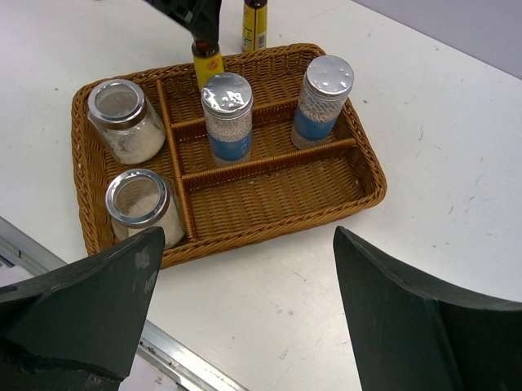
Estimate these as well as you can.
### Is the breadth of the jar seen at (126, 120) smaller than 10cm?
yes

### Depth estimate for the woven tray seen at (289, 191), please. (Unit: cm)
around 48cm

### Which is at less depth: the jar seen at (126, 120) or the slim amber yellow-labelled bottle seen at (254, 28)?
the jar

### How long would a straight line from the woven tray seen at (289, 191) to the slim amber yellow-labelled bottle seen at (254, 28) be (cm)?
around 28cm

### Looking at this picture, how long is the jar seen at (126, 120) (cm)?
around 11cm

